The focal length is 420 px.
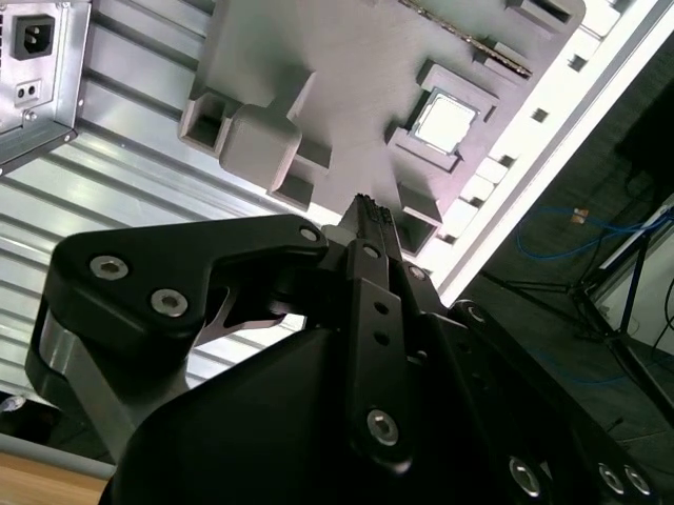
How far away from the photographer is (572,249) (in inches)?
52.87

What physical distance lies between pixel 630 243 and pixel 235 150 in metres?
1.18

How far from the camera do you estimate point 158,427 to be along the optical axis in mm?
56

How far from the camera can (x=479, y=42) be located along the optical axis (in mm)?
253

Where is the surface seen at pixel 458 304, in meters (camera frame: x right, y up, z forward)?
(0.036, -0.016, 0.122)

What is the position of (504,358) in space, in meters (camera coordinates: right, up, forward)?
(0.042, -0.027, 0.104)

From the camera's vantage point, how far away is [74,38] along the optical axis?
280 mm

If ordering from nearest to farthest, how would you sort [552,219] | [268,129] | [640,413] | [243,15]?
[268,129], [243,15], [552,219], [640,413]

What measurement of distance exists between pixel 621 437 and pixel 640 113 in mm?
1511

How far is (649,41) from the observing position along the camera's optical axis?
0.28m

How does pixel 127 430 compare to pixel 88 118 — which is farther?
pixel 88 118

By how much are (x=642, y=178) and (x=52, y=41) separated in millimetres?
1428

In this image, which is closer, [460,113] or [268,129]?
[268,129]

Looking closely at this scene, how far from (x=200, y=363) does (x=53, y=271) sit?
0.42 meters

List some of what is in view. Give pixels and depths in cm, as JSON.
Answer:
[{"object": "cpu", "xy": [442, 118], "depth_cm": 29.1}]

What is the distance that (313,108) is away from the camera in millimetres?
304

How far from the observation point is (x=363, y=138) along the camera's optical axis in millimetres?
314

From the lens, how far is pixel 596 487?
0.242 feet
